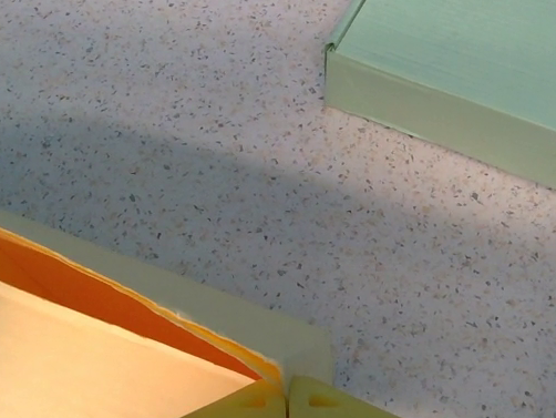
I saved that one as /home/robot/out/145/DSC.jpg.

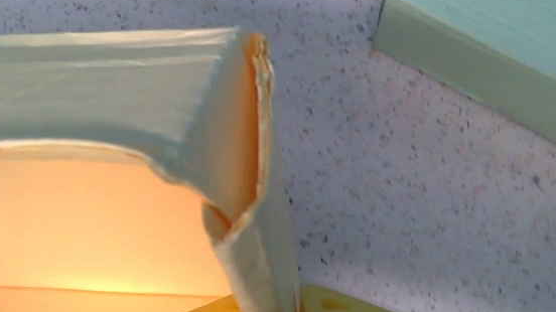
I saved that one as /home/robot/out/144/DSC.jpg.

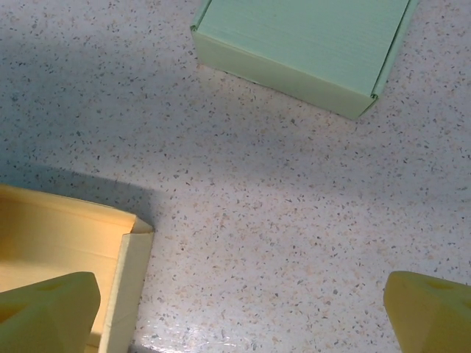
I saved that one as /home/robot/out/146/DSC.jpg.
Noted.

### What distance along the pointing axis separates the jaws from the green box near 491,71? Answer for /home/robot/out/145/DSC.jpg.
About 15.3 cm.

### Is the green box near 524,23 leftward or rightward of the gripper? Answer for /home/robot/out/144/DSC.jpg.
Right, I think.

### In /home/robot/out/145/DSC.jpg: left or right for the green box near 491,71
Pretty sure it's right.

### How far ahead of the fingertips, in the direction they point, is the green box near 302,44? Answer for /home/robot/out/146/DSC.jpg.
Looks like 16.7 cm.

